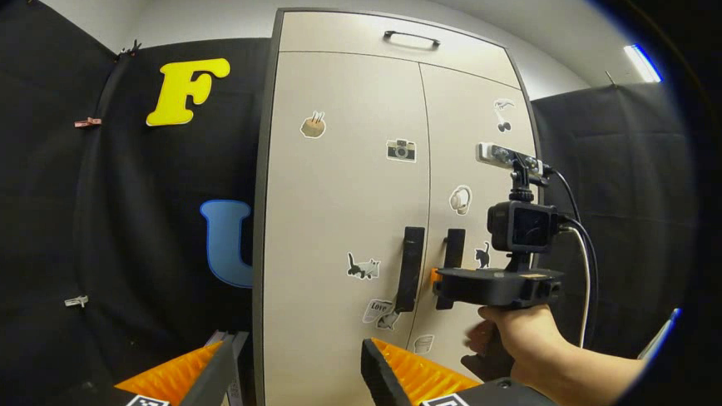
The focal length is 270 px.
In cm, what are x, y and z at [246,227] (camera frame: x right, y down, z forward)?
(-33.5, 8.1, 72.7)

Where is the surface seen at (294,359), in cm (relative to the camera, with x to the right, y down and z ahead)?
(-10.3, 31.6, 38.6)

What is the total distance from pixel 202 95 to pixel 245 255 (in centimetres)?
62.8

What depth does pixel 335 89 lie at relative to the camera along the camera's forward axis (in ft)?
1.335

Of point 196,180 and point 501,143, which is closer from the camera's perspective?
point 501,143

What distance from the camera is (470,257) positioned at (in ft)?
1.442

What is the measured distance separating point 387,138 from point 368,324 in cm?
34.7

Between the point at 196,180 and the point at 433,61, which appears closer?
the point at 433,61

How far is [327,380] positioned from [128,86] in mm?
1196

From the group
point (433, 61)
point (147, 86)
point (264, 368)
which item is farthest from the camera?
point (147, 86)

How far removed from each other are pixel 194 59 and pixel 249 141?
46.0 centimetres

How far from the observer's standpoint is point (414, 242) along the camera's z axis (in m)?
0.382

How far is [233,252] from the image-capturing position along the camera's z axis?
0.716m

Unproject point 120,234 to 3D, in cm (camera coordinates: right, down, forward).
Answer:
(-76.8, 10.3, 59.5)

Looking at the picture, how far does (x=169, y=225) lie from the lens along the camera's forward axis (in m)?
0.667

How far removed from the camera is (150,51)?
24.91 inches

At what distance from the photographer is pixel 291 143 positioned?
15.33 inches

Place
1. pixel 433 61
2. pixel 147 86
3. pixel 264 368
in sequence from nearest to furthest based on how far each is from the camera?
pixel 264 368 → pixel 433 61 → pixel 147 86

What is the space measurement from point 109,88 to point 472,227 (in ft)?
3.991

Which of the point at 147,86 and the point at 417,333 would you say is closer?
the point at 417,333

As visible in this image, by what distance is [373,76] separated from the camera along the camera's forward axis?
16.56 inches

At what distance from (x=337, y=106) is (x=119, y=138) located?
2.550 feet

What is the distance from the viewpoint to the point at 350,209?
40.4cm
